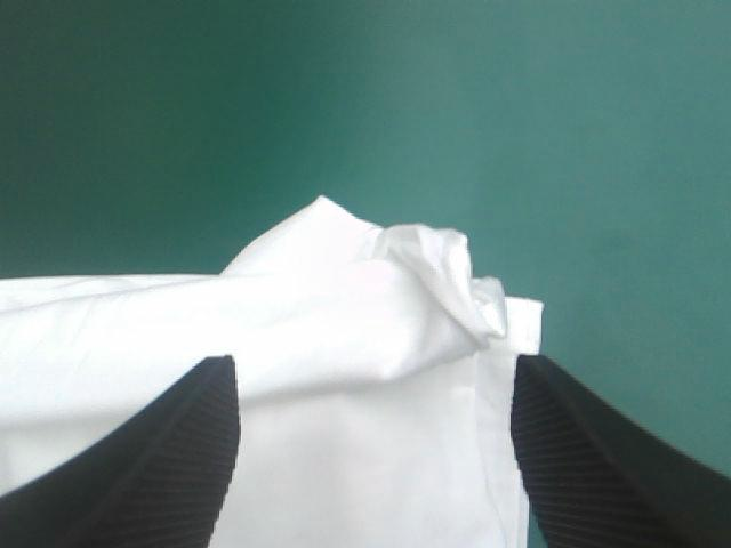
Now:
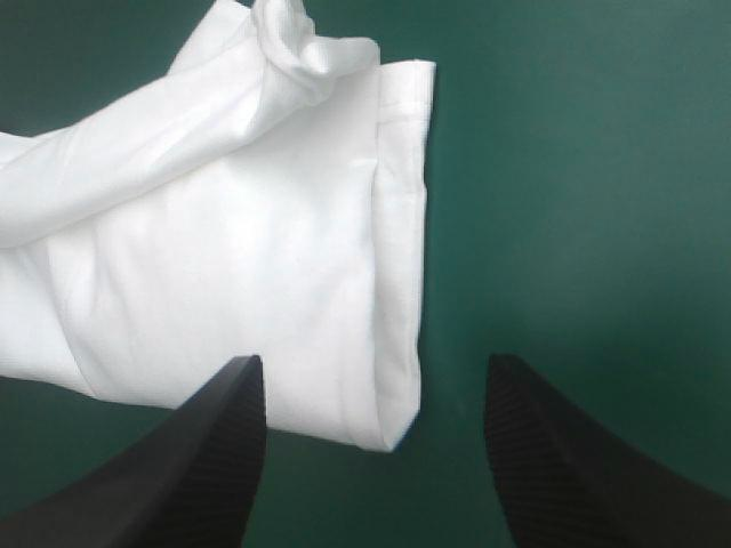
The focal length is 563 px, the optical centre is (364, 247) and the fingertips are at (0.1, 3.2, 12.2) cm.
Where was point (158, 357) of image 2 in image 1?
out of view
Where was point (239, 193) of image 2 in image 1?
[357, 432]
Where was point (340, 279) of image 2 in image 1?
[470, 539]
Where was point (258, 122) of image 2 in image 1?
[412, 369]
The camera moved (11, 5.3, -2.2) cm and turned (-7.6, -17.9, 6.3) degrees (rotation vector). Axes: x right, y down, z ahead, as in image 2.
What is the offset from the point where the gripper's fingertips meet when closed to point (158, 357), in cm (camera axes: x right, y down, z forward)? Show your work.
In image 1: out of view, so can't triangulate
Depth ≈ 23.2 cm
Right of the camera = (x - centre x) * depth / focal length = (158 - 364) * 23.2 / 563 = -8.5 cm
Down from the camera = (y - centre y) * depth / focal length = (357 - 247) * 23.2 / 563 = 4.5 cm
Offset = (right, down, depth) - fingertips = (-8.5, 4.5, 23.2) - (0.1, 3.2, 12.2) = (-8.6, 1.3, 11.0) cm
Between the fingers? no
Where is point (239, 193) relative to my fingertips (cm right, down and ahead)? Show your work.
In image 1: (357, 432)
Lens distortion: small
With the camera's turn undone = (357, 432) rotated by (7.6, 17.9, -6.3) degrees = (552, 349)
Disparity in x = 552 - 239 = 313 px
Pixels from centre = 552 - 364 = 188 px
Depth = (focal length * move right - pixels from centre * move ahead) / disparity = (563 * 11 - 188 * (-2.2)) / 313 = (6193 - (-413.6)) / 313 = 6606.6 / 313 = 21.1 cm
Right of the camera = (x - centre x) * depth / focal length = (239 - 364) * 21.1 / 563 = -4.7 cm
Down from the camera = (y - centre y) * depth / focal length = (193 - 247) * 21.1 / 563 = -2.0 cm
Offset = (right, down, depth) - fingertips = (-4.7, -2.0, 21.1) - (0.1, 3.2, 12.2) = (-4.8, -5.2, 8.9) cm
Between the fingers? no
